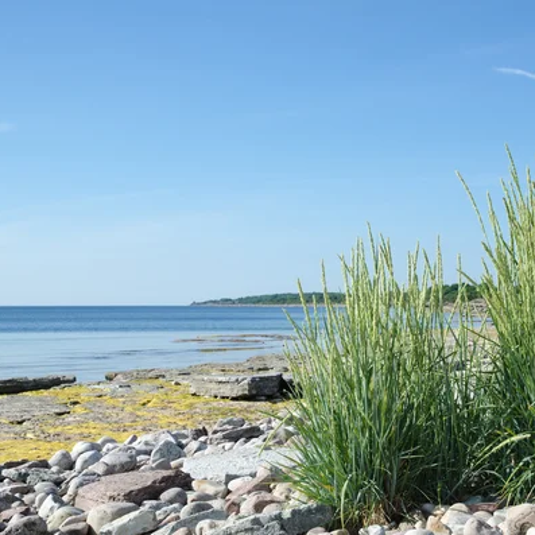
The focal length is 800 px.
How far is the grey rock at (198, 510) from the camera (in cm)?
395.0
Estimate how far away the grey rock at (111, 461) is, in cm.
545.3
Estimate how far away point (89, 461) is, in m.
5.723
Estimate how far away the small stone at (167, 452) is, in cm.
579.7
